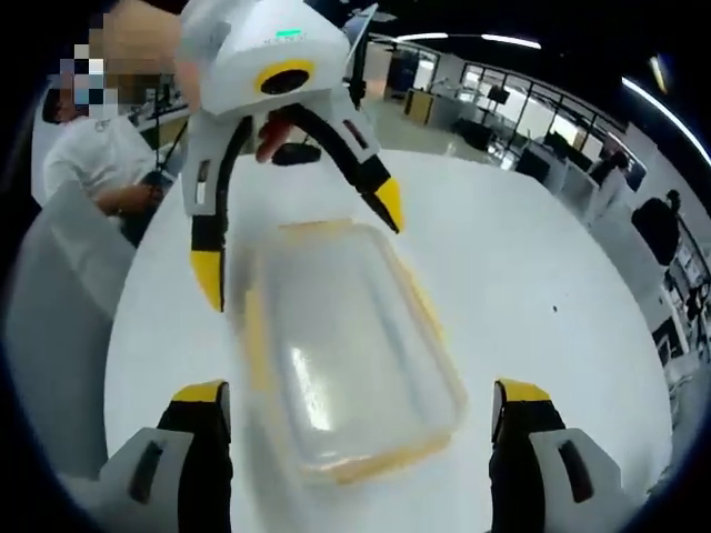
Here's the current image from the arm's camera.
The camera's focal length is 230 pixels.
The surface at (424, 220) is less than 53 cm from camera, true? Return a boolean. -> true
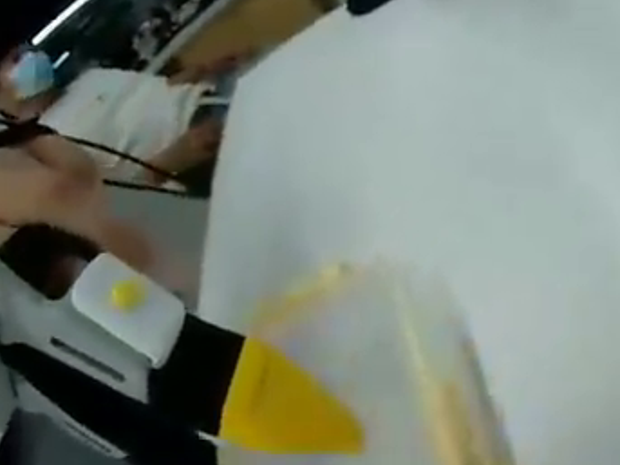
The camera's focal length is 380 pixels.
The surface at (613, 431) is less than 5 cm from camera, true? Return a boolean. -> false
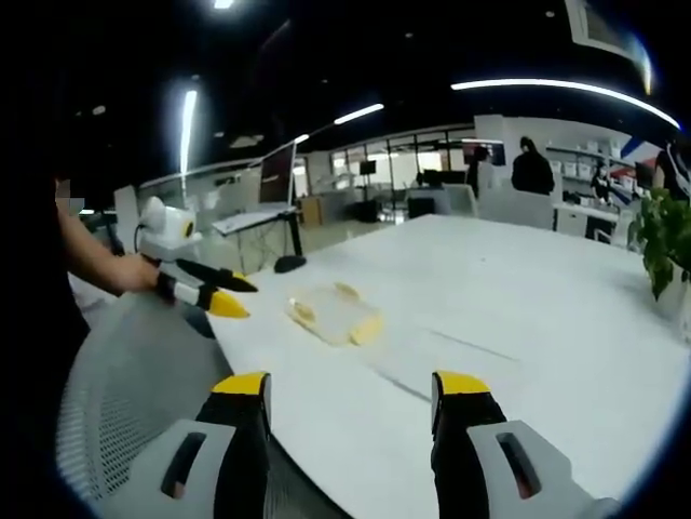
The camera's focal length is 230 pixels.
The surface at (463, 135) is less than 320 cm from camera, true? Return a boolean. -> false
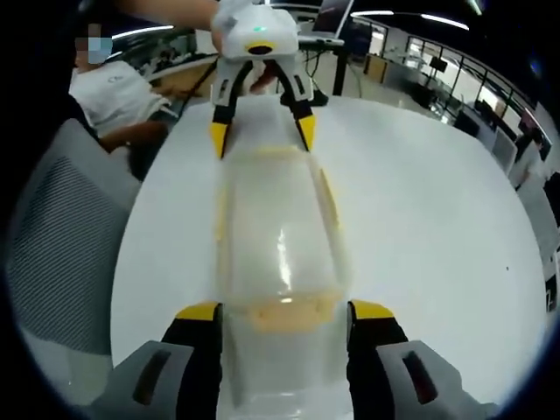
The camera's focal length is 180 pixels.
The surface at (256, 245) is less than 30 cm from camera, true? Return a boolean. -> true
